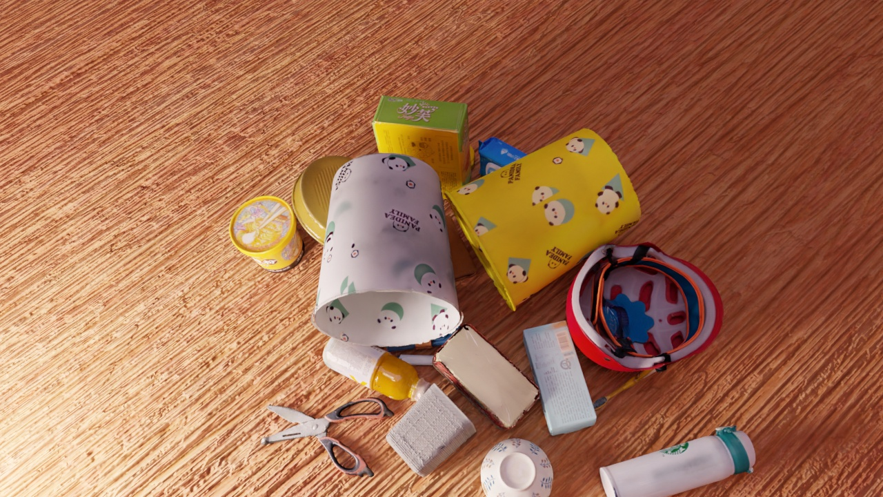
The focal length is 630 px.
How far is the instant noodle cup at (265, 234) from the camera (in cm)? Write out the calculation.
Opposite edges: (269, 195), (269, 271)
Real size ≈ 13.9 cm
Size in pixels = 271 − 195 = 76 px
Distance = focal length × real size ÷ size in pixels = 630 × 13.9 ÷ 76 = 115.2 cm
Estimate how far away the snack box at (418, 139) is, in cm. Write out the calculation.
Opposite edges: (376, 143), (469, 143)
Real size ≈ 17.2 cm
Size in pixels = 469 − 376 = 93 px
Distance = focal length × real size ÷ size in pixels = 630 × 17.2 ÷ 93 = 116.5 cm
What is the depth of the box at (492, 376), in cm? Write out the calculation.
Opposite edges: (446, 341), (525, 413)
Real size ≈ 17.1 cm
Size in pixels = √((525 − 446)² + (413 − 341)²) = 107 px
Distance = focal length × real size ÷ size in pixels = 630 × 17.1 ÷ 107 = 100.7 cm
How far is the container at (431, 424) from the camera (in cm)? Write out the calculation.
Opposite edges: (401, 458), (455, 405)
Real size ≈ 12.0 cm
Size in pixels = √((455 − 401)² + (458 − 405)²) = 76 px
Distance = focal length × real size ÷ size in pixels = 630 × 12.0 ÷ 76 = 99.5 cm
